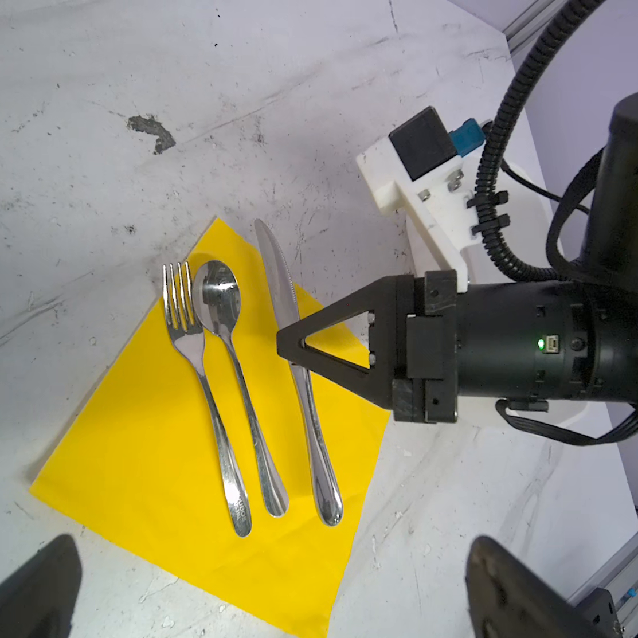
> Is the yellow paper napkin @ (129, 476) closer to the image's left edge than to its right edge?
yes
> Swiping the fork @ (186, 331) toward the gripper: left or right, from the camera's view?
right
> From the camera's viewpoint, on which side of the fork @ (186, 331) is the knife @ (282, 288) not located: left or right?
left
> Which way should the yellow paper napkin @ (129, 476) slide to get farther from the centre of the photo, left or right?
left
